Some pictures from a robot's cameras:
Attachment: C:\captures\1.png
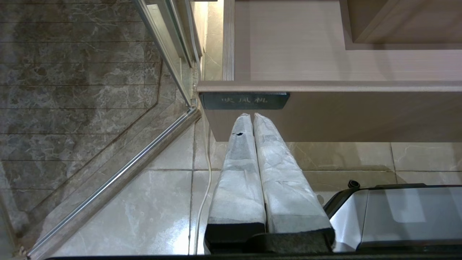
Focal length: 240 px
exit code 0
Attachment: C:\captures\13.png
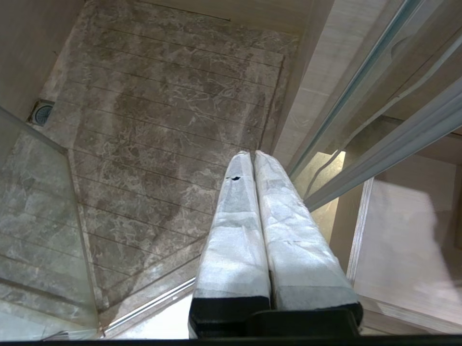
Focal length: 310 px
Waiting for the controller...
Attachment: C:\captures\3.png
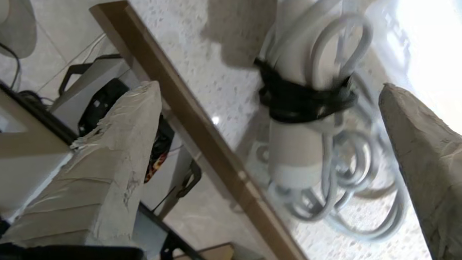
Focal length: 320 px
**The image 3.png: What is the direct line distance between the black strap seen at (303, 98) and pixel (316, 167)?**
5.0 cm

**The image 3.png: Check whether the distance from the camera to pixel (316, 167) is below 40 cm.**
yes

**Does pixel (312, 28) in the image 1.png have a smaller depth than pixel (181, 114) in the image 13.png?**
yes

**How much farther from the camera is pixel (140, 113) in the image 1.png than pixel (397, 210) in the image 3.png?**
45.4 cm

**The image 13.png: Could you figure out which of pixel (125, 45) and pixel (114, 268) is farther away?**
pixel (125, 45)

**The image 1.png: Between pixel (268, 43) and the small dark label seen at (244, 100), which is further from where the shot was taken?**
pixel (268, 43)

